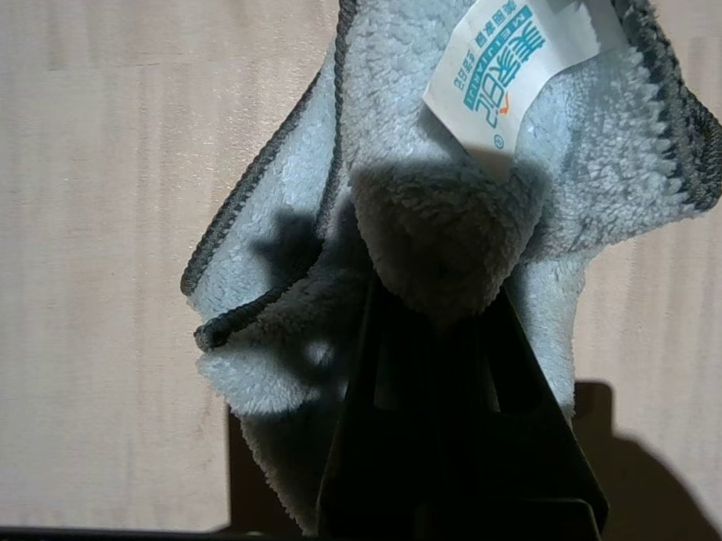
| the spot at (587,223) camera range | 11.3 centimeters |
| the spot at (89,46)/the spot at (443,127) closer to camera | The spot at (443,127) |
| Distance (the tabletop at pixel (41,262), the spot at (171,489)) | 7.9 centimeters |
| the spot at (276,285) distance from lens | 12.1 centimeters |
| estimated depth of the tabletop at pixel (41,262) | 15.5 centimeters |
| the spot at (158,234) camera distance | 15.4 centimeters |
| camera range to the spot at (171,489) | 15.8 centimeters |
